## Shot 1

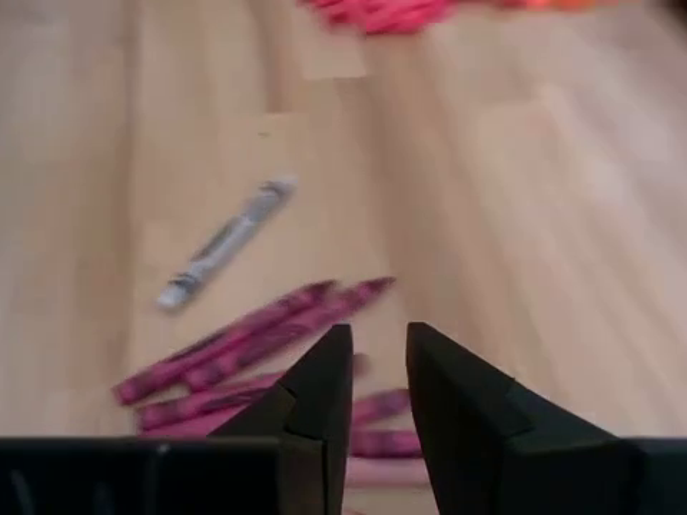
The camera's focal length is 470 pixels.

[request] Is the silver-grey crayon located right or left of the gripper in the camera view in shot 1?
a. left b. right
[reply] a.
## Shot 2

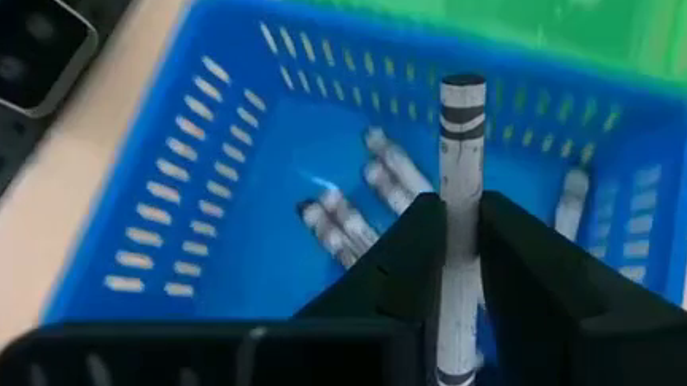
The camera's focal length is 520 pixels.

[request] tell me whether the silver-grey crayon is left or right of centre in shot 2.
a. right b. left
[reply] a.
